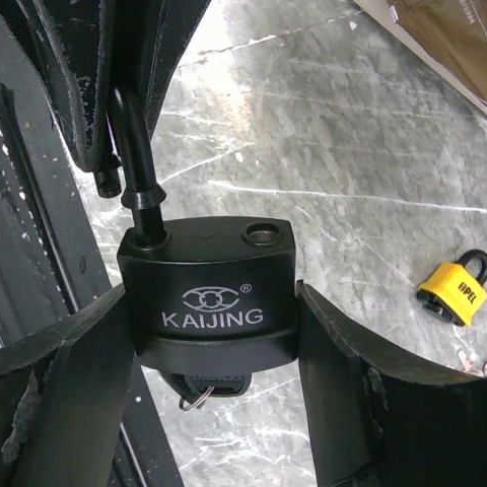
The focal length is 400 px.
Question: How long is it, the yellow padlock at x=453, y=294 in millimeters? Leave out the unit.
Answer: 70

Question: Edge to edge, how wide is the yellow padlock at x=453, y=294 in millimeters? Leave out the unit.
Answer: 47

